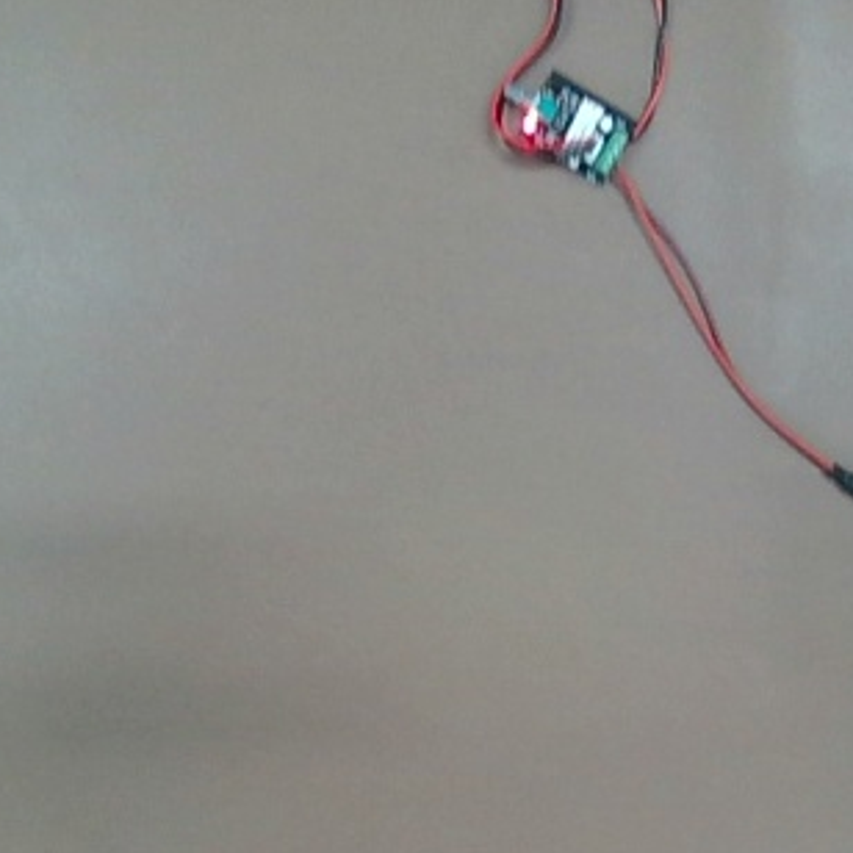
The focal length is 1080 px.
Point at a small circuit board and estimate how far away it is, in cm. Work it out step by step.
Pixel: (571, 123)
Endpoints: (516, 89), (621, 157)
Apparent span = √((621 − 516)² + (157 − 89)²) = 125 px
True span ≈ 6.0 cm
Distance = focal length × true span / apparent span = 1080 × 6.0 / 125 = 51.8 cm
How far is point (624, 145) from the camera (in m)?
0.524
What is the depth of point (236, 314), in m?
0.553
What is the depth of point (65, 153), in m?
0.538
